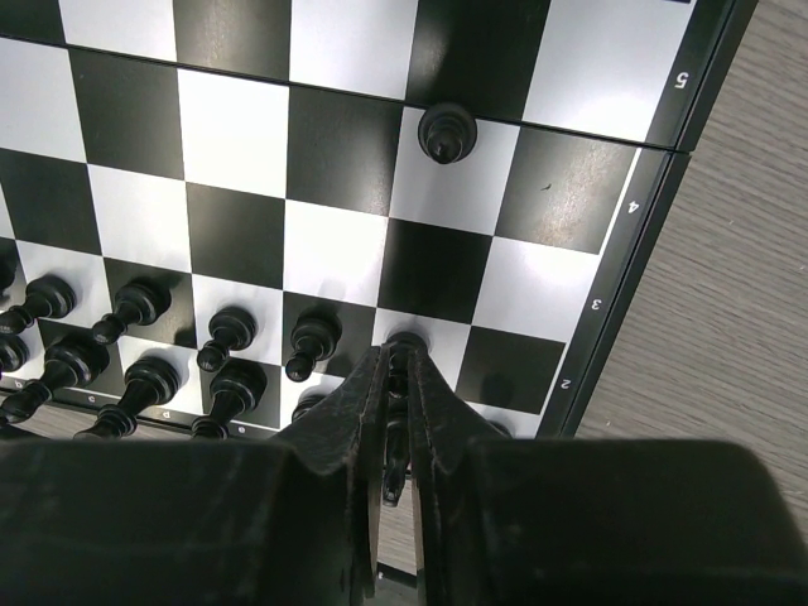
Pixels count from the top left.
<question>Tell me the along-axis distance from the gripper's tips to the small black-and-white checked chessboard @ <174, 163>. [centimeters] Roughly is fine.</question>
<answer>4 centimeters along the approach axis.</answer>
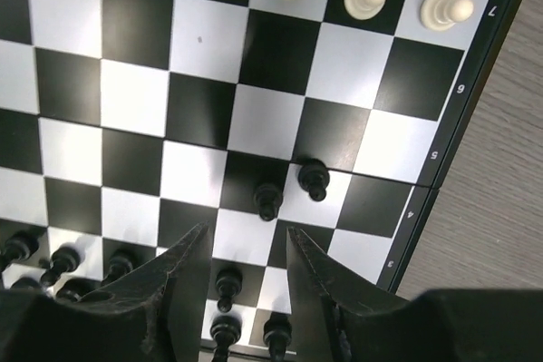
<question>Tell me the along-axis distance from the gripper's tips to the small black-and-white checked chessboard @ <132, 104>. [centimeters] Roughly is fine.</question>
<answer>6 centimeters along the approach axis.</answer>
